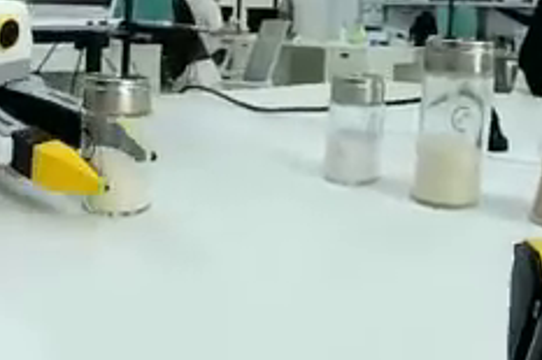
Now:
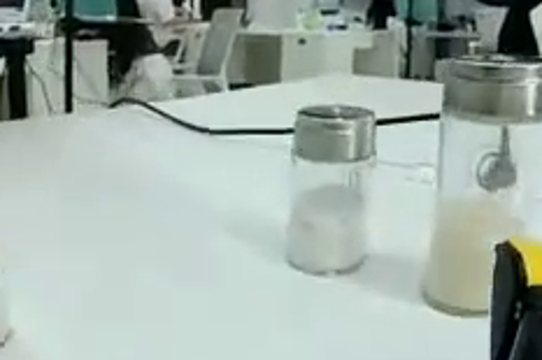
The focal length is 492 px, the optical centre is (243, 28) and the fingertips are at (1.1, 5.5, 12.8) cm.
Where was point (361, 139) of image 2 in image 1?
[375, 91]
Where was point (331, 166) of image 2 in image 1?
[354, 109]
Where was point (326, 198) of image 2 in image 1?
[352, 134]
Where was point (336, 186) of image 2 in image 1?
[359, 130]
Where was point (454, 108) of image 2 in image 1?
[430, 71]
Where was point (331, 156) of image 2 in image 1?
[353, 102]
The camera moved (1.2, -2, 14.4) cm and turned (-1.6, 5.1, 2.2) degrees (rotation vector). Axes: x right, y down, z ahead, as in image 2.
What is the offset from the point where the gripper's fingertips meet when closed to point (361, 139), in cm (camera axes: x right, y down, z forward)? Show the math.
Match in image 1: (375, 91)
Lens distortion: small
Without the rotation = (375, 91) rotated by (1.6, -5.1, -2.2) degrees = (331, 72)
Parallax in y = 72 − 139 = -67 px
Pixels from centre = 72 − 28 = 44 px
Depth = (focal length × move down − pixels from centre × move ahead) ÷ parallax = (492 × (-2) − 44 × 14.4) ÷ (-67) = (-984 − 633.6) ÷ (-67) = -1617.6 ÷ (-67) = 24.1 cm
Right of the camera ≈ 6.0 cm
Down from the camera ≈ 5.7 cm
Offset = (right, down, depth) − fingertips = (6.0, 5.7, 24.1) − (1.1, 5.5, 12.8) = (4.9, 0.2, 11.3) cm
Is that point where the fingertips would close? no
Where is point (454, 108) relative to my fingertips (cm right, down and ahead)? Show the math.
Match in image 1: (430, 71)
Lens distortion: noticeable, but triangulation still works here
Without the rotation = (430, 71) rotated by (1.6, -5.1, -2.2) degrees = (382, 50)
Parallax in x = 382 − 454 = -72 px
Pixels from centre = 382 − 243 = 139 px
Depth = (focal length × move right − pixels from centre × move ahead) ÷ parallax = (492 × 1.2 − 139 × 14.4) ÷ (-72) = (590.4 − 2001.6) ÷ (-72) = -1411.2 ÷ (-72) = 19.6 cm
Right of the camera ≈ 9.1 cm
Down from the camera ≈ 3.4 cm
Offset = (right, down, depth) − fingertips = (9.1, 3.4, 19.6) − (1.1, 5.5, 12.8) = (8.0, -2.1, 6.8) cm
Is that point where the fingertips would close? no
